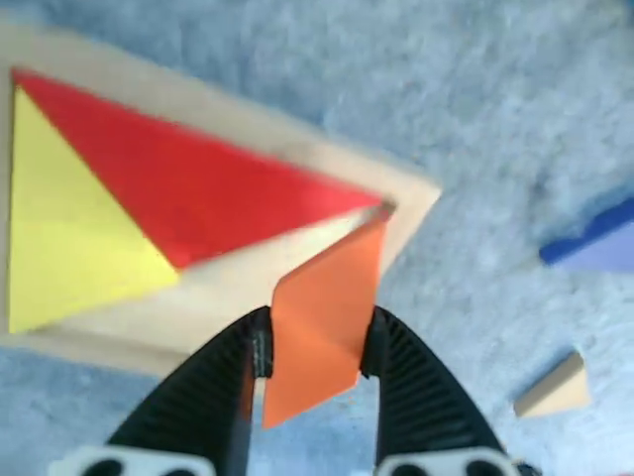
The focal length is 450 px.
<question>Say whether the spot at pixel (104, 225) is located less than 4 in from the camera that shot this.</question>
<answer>Nope.</answer>
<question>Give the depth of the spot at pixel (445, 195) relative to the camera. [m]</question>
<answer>0.140 m.</answer>
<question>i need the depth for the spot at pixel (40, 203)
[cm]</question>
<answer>12.7 cm.</answer>
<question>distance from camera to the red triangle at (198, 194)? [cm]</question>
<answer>12.8 cm.</answer>
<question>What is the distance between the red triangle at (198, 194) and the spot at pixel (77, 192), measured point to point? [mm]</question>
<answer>33 mm.</answer>
